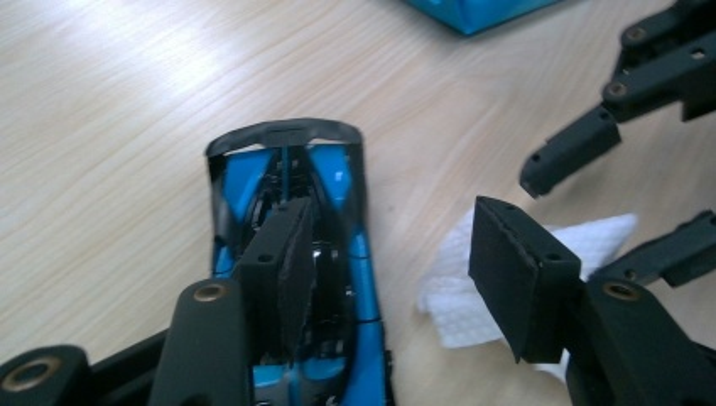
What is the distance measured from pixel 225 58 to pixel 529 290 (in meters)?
0.235

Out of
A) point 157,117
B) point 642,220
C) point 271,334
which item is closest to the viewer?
point 271,334

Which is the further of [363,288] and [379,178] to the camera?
[379,178]

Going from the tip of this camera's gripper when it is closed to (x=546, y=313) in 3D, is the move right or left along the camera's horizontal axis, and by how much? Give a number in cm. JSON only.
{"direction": "right", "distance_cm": 2.4}

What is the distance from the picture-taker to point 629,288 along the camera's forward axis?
0.062m

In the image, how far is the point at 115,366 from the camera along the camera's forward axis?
60 millimetres

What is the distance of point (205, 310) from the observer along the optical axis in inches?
2.52

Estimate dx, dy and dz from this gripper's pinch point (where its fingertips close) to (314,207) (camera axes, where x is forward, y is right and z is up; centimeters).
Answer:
(3.4, -2.7, 0.6)

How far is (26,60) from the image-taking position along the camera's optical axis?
236 mm

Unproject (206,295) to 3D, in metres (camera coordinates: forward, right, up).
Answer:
(0.068, -0.028, -0.017)

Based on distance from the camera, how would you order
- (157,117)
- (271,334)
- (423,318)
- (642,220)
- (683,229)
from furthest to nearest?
(157,117) → (642,220) → (423,318) → (683,229) → (271,334)

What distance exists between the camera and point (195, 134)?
205mm

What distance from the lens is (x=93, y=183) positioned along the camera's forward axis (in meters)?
0.188

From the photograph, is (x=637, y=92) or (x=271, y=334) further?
(x=637, y=92)

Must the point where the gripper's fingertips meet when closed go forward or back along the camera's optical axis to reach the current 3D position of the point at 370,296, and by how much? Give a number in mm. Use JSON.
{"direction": "forward", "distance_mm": 23}

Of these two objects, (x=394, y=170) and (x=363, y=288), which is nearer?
(x=363, y=288)

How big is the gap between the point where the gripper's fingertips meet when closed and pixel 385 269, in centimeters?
5.7

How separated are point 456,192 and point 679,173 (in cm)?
12.1

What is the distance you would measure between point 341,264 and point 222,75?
0.520 ft

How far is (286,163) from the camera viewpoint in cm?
15.7

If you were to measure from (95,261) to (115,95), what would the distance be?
109 mm

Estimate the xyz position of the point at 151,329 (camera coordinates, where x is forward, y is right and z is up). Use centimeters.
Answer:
(15.2, -8.7, -5.3)

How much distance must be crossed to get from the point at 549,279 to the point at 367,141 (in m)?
0.150

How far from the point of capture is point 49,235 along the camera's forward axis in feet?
0.569

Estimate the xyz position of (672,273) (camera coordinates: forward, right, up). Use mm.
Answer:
(116, 100, -22)

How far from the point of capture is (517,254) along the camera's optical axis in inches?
2.71

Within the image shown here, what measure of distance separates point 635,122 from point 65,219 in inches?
12.23
